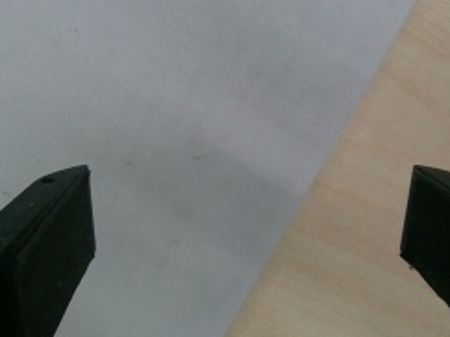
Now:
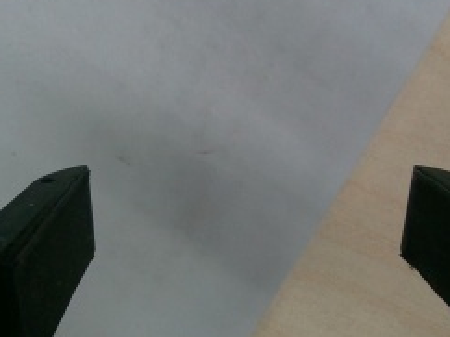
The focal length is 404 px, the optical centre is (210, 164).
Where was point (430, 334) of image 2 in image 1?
[393, 314]
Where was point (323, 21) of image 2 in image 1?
[291, 51]
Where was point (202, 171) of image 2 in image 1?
[195, 173]
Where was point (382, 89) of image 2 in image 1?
[340, 105]
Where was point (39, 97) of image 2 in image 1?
[62, 114]
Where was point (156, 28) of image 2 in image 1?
[157, 58]
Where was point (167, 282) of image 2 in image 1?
[166, 267]
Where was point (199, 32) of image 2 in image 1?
[192, 61]
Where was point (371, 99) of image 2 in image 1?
[331, 113]
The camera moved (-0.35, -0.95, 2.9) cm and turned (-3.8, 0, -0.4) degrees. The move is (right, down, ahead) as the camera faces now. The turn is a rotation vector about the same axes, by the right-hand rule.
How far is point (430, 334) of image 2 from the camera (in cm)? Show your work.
Same point in image 1: (393, 314)
Lens distortion: small
Corrected for the turn = (393, 314) rotated by (3.8, 0, 0.4) degrees = (388, 285)
Disparity in y = 285 - 334 = -49 px
Pixels from centre = 285 - 164 = 121 px
Depth = (focal length * move down - pixels from centre * move ahead) / disparity = (404 * (-0.95) - 121 * 2.9) / (-49) = (-383.8 - 350.9) / (-49) = -734.7 / (-49) = 15.0 cm
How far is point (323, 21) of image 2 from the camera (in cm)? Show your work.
Same point in image 1: (291, 51)
Lens distortion: small
Corrected for the turn = (291, 51) rotated by (3.8, 0, 0.4) degrees = (294, 22)
Disparity in x = 294 - 323 = -29 px
Pixels from centre = 294 - 210 = 84 px
Depth = (focal length * move right - pixels from centre * move ahead) / disparity = (404 * (-0.35) - 84 * 2.9) / (-29) = (-141.4 - 243.6) / (-29) = -385 / (-29) = 13.3 cm
